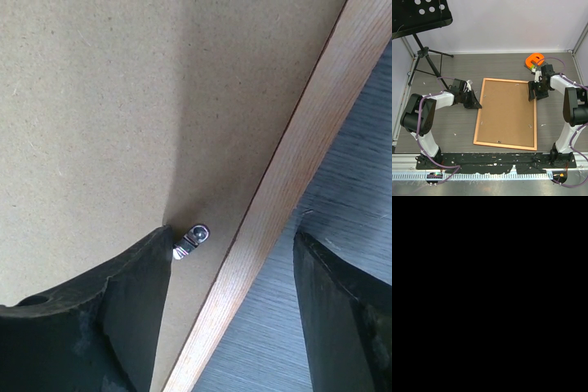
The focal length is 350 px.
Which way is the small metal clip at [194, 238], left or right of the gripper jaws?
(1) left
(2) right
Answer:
(1)
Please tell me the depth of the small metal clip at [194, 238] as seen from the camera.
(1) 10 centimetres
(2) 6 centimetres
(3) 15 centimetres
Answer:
(3)
